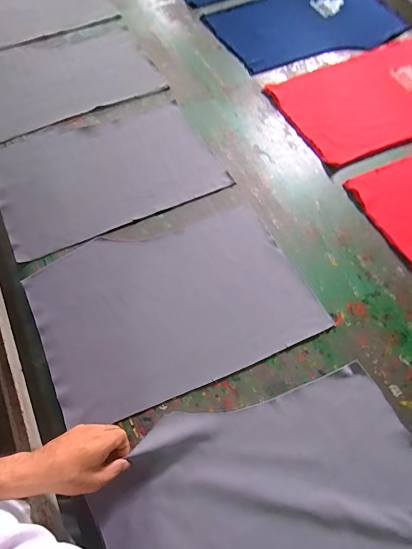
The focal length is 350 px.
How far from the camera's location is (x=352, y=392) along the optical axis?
56.3 centimetres

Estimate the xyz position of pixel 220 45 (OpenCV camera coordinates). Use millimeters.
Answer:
(31, -595, 1066)

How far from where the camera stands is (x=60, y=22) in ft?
4.071

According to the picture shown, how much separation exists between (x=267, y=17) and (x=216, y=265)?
817 millimetres

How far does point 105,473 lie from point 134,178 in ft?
1.956

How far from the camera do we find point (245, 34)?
43.00 inches

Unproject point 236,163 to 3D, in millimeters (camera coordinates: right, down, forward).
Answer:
(64, -233, 843)

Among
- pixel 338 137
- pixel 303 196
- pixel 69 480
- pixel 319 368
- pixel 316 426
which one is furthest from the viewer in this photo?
pixel 338 137

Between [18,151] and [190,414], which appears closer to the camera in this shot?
[190,414]

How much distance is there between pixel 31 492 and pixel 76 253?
0.453 m

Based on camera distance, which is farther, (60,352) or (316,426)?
(60,352)

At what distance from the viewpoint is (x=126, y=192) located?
0.781 m

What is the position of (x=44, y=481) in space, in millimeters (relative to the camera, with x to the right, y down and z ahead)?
(-196, 252, 383)

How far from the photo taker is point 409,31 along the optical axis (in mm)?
1083

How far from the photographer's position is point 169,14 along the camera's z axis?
45.75 inches

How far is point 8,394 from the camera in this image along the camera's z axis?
1.871ft

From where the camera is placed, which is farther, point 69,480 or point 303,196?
point 303,196

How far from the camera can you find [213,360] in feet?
1.937

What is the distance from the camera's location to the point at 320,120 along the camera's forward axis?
0.917 meters

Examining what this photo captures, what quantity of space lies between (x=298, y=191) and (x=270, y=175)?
0.073 metres

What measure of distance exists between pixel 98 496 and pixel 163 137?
2.470ft

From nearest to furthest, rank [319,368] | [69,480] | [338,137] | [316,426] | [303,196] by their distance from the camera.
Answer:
[69,480] < [316,426] < [319,368] < [303,196] < [338,137]

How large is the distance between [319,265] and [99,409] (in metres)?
0.479
